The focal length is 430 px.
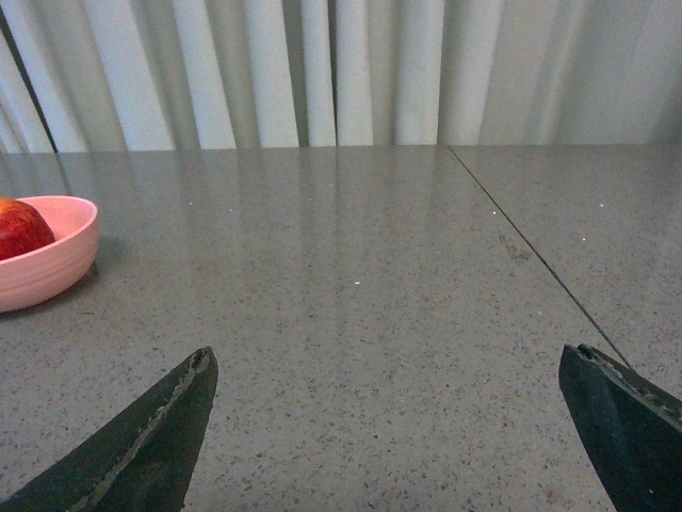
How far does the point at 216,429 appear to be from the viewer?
0.232 m

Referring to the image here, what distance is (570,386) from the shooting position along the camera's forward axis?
9.5 cm

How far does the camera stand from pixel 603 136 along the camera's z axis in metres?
0.738

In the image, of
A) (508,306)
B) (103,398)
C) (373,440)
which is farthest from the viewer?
(508,306)

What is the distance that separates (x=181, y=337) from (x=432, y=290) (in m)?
0.194

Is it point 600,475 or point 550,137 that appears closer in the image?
point 600,475

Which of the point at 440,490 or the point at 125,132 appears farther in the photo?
the point at 125,132

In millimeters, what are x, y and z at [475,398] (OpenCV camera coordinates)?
(79, 81, 248)

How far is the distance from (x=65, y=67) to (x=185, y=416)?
2.538 feet

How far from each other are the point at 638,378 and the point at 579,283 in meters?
0.306

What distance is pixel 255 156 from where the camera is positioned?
2.216 ft

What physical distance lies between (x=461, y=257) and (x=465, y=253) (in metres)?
0.010

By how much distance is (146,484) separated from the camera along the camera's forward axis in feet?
0.229

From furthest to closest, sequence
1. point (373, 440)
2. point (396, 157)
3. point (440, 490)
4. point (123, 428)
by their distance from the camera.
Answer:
point (396, 157) > point (373, 440) > point (440, 490) > point (123, 428)

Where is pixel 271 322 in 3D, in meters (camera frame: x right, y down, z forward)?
(-0.051, 0.045, 0.311)

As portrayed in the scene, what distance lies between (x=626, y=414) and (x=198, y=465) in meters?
0.198

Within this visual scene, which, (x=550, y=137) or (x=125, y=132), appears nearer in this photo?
(x=125, y=132)

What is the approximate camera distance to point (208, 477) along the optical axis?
0.681 feet

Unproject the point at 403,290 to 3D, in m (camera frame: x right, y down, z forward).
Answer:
(0.050, 0.024, 0.345)

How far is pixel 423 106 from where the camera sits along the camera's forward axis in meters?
0.697

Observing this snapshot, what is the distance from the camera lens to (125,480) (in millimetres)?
65

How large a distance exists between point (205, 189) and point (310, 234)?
0.201 metres

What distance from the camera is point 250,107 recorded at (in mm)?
700
